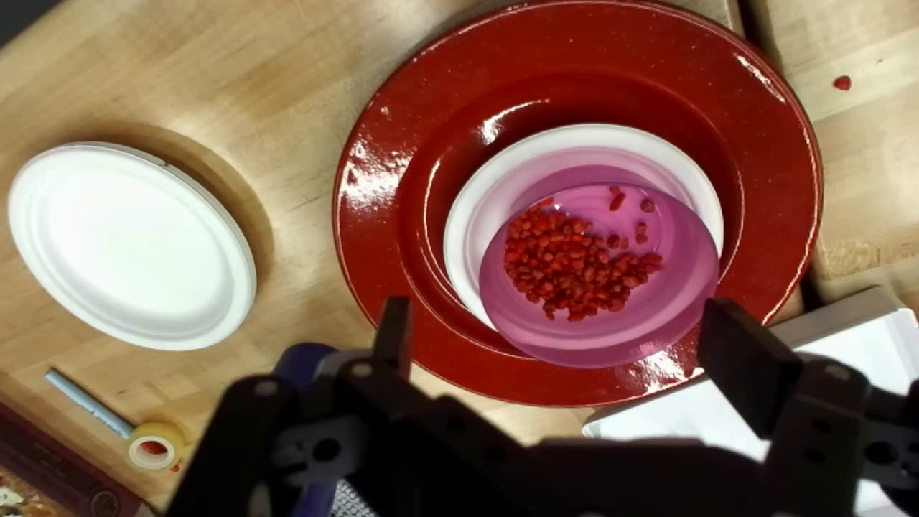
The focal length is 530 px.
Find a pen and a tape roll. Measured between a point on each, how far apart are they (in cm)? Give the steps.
Pen: at (90, 402), depth ≈ 44.8 cm
Tape roll: at (166, 430), depth ≈ 45.9 cm
Offset in the image plane ≈ 6.5 cm
Depth offset = 45.9 - 44.8 = 1.1 cm
Distance = √(offset in the image plane² + depth offset²) = √(6.5² + 1.1²) = 6.6 cm
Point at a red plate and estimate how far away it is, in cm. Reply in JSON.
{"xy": [431, 94], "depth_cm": 25.7}
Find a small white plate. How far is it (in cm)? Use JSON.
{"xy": [589, 135], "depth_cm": 25.9}
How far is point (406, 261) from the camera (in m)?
0.320
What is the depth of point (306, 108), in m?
0.286
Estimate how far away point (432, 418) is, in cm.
9.1
